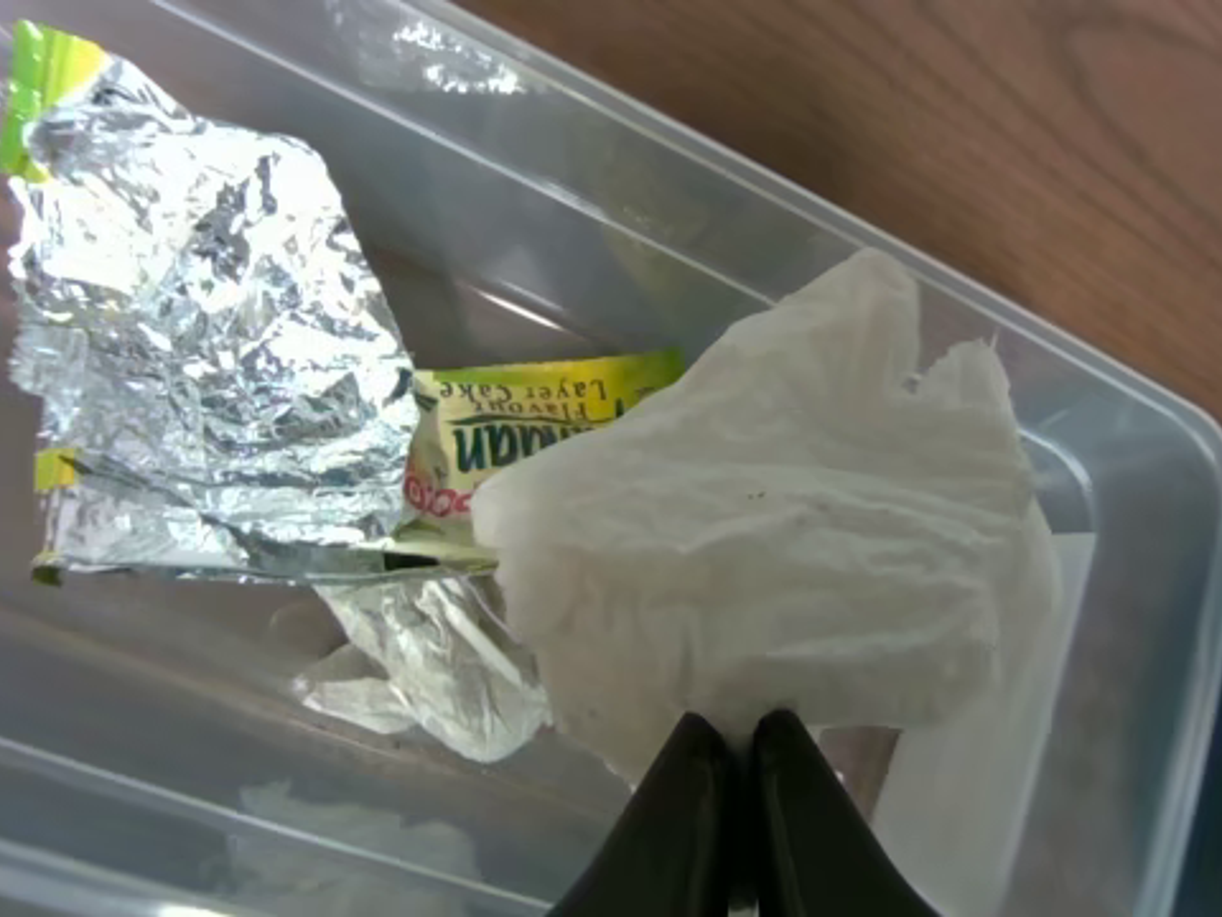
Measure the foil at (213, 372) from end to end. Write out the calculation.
Actual size ≈ 8.5 cm
Edge pixels: (213, 120), (213, 574)
Size in the image = 574 − 120 = 454 px
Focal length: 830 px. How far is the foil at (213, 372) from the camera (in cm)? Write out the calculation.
Distance = focal length × actual size / size in the image = 830 × 8.5 / 454 = 15.5 cm
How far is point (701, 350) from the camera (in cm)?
20.7
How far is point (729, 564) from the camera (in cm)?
9.7
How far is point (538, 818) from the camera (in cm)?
20.5
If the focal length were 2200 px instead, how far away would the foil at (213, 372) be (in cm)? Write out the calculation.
Distance = focal length × actual size / size in the image = 2200 × 8.5 / 454 = 41.2 cm
